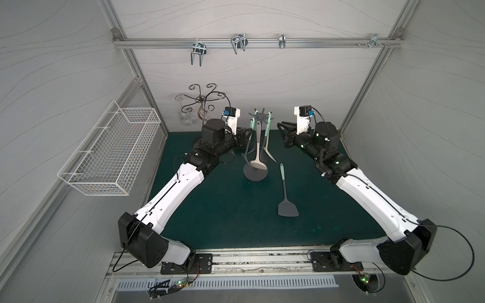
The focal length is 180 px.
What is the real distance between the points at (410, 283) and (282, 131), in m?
0.774
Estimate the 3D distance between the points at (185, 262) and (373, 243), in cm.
59.4
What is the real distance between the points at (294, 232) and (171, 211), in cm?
59.6
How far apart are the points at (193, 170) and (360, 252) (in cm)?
55.8
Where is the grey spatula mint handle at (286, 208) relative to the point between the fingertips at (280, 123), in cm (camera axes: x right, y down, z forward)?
6.5, 38.3, 19.3
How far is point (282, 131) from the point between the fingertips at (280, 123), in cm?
4.2
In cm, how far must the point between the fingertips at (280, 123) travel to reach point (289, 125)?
6.3
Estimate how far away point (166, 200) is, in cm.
44.8
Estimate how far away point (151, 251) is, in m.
0.406
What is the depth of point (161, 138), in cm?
122.5
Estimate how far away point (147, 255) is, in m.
0.401
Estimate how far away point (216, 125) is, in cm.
53.7
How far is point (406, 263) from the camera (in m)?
0.408
